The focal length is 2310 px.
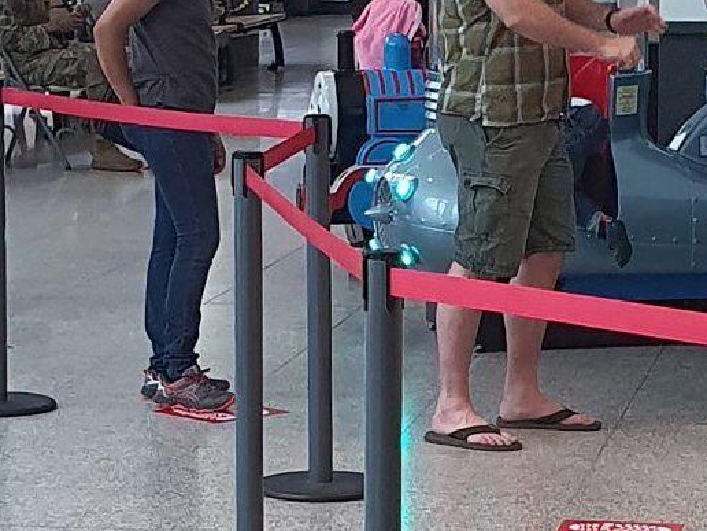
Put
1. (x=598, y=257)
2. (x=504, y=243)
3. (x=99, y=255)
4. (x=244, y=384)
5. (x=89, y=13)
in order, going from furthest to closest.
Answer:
(x=89, y=13), (x=99, y=255), (x=598, y=257), (x=504, y=243), (x=244, y=384)

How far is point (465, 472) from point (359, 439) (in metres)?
0.54

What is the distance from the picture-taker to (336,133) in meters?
9.56

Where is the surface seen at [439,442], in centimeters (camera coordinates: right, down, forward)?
(24, 51, 658)

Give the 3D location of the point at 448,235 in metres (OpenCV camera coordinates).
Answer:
(0.32, -0.10, 7.73)

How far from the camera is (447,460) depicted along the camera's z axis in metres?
6.39

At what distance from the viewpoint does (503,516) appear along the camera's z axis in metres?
5.78

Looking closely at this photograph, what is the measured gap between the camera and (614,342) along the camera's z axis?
823cm

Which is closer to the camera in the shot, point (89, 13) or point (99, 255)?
point (99, 255)

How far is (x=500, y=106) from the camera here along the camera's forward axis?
6.20 meters

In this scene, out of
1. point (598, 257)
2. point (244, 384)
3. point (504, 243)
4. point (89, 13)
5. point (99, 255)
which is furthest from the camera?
point (89, 13)

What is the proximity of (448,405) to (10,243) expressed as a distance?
4.38m

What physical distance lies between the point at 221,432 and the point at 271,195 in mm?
1853

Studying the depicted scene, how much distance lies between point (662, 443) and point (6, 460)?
1.86m

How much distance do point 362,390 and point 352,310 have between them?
139 cm

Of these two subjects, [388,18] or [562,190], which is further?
[388,18]

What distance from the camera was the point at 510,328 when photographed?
6.70 meters

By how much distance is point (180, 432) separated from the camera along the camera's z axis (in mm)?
6745

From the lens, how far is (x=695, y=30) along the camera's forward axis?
31.1 feet

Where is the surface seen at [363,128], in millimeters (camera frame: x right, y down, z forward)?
(43, -566, 9559)

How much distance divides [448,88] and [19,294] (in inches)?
135

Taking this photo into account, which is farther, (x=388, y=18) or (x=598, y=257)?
(x=388, y=18)

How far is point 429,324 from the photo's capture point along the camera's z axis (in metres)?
8.56
